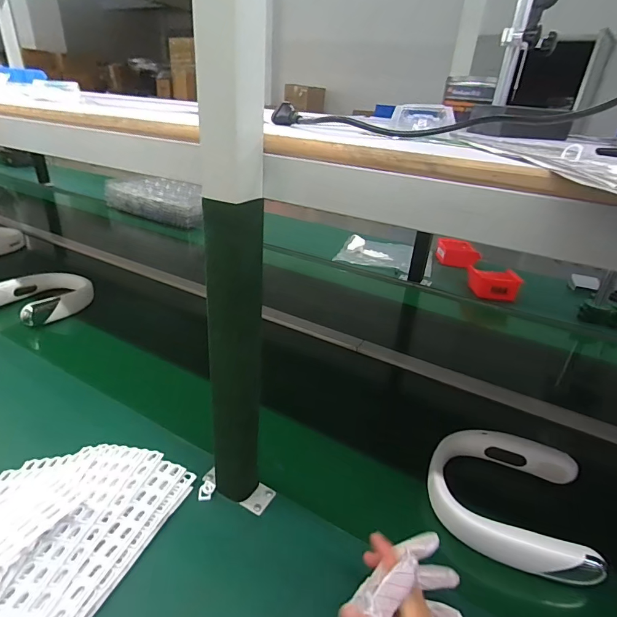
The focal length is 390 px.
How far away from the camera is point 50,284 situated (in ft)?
3.330

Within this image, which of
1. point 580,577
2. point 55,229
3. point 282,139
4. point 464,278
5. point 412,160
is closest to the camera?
point 412,160

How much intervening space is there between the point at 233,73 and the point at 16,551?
1.628ft

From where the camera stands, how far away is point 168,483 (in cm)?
52.0

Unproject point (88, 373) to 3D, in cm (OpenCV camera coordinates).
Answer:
(-48.8, 14.5, 86.6)

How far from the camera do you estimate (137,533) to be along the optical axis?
1.523ft

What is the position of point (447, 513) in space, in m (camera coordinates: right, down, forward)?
(0.184, 0.272, 0.520)

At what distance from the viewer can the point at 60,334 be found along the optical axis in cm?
91.0

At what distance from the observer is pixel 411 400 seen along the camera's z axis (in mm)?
1215

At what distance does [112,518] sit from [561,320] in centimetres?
118.8

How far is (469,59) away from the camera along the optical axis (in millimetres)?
987

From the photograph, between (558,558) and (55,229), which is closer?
(558,558)

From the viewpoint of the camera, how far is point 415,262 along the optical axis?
1.222 meters

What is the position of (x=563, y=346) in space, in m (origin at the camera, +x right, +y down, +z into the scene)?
(0.770, 0.114, 1.182)

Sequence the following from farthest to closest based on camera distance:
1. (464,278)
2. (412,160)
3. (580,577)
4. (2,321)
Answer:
(464,278)
(2,321)
(580,577)
(412,160)

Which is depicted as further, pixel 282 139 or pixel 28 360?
pixel 28 360

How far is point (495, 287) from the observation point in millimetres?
1176

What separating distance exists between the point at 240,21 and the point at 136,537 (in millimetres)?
532

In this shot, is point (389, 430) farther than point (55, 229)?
No

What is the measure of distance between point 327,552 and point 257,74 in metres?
0.501

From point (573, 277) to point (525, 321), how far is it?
276mm

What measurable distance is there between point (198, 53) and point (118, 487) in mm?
492

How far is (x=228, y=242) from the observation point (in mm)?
384
